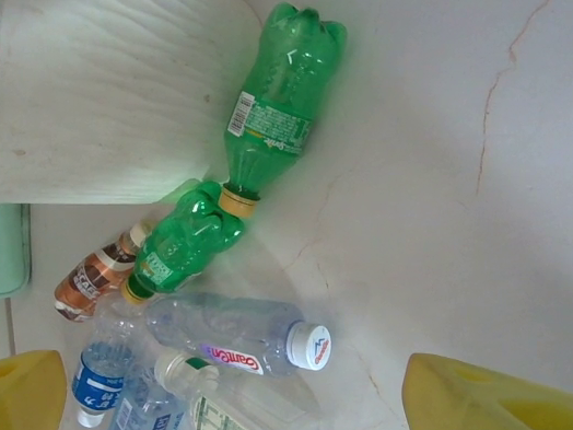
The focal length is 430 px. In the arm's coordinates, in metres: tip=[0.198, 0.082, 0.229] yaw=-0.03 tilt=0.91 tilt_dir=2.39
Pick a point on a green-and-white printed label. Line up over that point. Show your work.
Green-and-white printed label: at (214, 426)
Where the gripper would land: (493, 299)
Offset right in the image ≈ -0.176 m
Offset up in the image ≈ -0.104 m
Image right, in the arm's axes = (cos(yaw), sin(yaw)) = (cos(-0.03), sin(-0.03)) = (1.000, -0.030)
Image up, in the arm's axes = (-sin(yaw), cos(yaw)) = (0.030, 1.000)
Move = offset right × image right + offset up × image up = -0.176 × (1.000, -0.030) + (-0.104) × (0.030, 1.000) = (-0.179, -0.099) m
Goal = tip + move = (0.198, 0.082) + (-0.179, -0.099) = (0.019, -0.017) m
Length of the move = √((-0.179)² + (-0.099)²) = 0.205 m
Lined up already (within 0.02 m)? 0.205 ≥ 0.02, so no
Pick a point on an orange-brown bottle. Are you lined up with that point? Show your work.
Orange-brown bottle: at (103, 270)
Where the gripper would land: (493, 299)
Offset right in the image ≈ -0.368 m
Offset up in the image ≈ 0.006 m
Image right, in the arm's axes = (cos(yaw), sin(yaw)) = (cos(-0.03), sin(-0.03)) = (1.000, -0.030)
Image up, in the arm's axes = (-sin(yaw), cos(yaw)) = (0.030, 1.000)
Move = offset right × image right + offset up × image up = -0.368 × (1.000, -0.030) + 0.006 × (0.030, 1.000) = (-0.368, 0.017) m
Goal = tip + move = (0.198, 0.082) + (-0.368, 0.017) = (-0.170, 0.099) m
Length of the move = √((-0.368)² + 0.017²) = 0.368 m
Lined up (within 0.02 m)? 0.368 ≥ 0.02, so no
